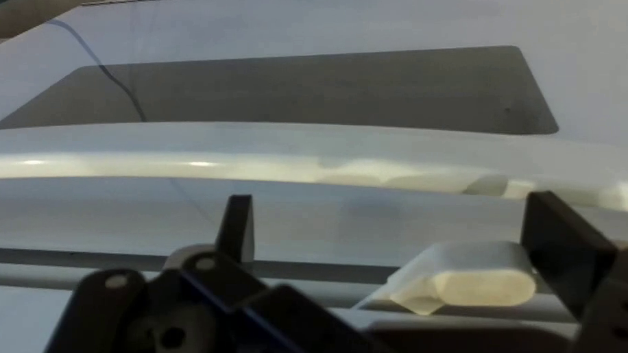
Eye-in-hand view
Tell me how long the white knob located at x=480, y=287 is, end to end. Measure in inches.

2.0

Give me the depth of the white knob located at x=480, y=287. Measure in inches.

6.2

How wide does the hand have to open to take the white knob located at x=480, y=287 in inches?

0.8

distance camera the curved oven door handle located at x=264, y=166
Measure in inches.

8.0

